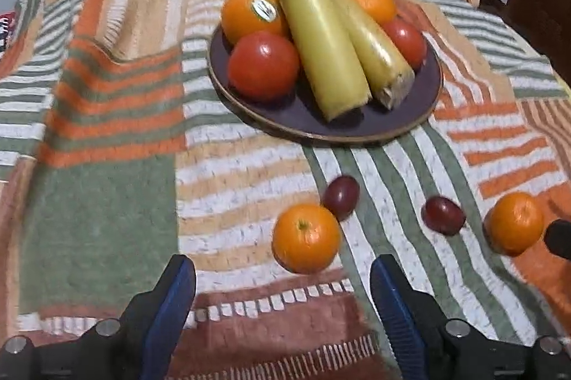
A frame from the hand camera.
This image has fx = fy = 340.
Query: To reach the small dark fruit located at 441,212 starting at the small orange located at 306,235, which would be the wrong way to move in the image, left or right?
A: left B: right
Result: A
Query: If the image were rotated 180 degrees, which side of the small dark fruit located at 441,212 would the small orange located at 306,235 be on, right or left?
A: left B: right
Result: B
